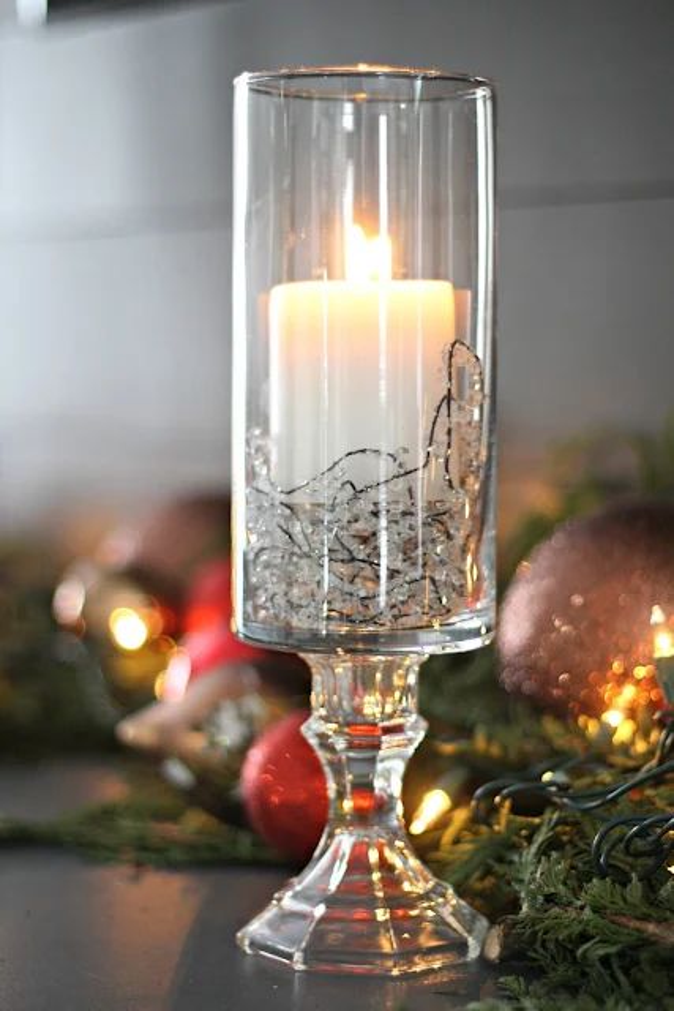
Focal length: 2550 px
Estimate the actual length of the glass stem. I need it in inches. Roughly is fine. about 2 inches
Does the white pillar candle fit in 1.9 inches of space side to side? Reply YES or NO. NO
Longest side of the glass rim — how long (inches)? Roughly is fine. about 3 inches
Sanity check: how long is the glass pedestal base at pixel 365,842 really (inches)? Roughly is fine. about 4 inches
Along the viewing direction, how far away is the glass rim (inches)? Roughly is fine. about 32 inches
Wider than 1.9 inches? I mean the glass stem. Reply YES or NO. NO
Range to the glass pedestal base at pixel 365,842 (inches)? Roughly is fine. about 33 inches
